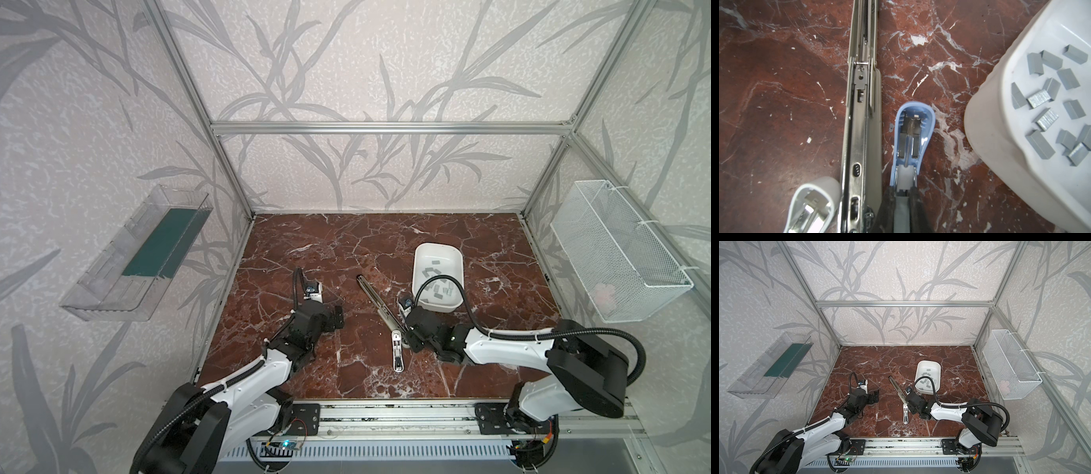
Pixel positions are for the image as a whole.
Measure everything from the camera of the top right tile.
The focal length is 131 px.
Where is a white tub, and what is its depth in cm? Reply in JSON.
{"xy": [984, 124], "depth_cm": 10.0}
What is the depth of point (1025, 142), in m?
0.072
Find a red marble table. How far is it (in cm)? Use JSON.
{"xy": [779, 101], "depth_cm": 13.0}
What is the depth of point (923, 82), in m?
0.150
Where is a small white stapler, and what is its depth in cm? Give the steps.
Position in the image: (813, 201)
Edge pixels: (791, 201), (836, 212)
Size in pixels = sqrt((836 - 791)**2 + (212 - 201)**2) = 46 px
True size ~ 3.0 cm
Distance = focal length * true size / size in pixels = 131 * 3.0 / 46 = 8.5 cm
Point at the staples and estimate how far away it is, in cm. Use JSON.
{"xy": [1047, 119], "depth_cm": 14.5}
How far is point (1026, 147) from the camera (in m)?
0.071
